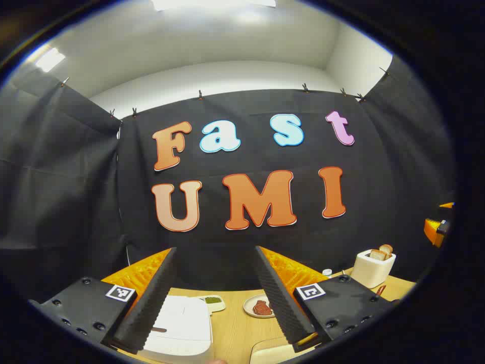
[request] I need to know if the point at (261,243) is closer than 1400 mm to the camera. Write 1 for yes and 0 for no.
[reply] 1
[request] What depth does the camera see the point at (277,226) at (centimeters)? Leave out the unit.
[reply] 75.5
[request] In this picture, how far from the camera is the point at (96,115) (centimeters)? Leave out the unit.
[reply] 68.0
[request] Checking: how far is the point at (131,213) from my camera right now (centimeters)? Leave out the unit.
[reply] 87.4
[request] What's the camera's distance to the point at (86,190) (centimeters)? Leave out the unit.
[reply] 59.1
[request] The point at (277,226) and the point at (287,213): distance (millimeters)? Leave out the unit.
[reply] 86
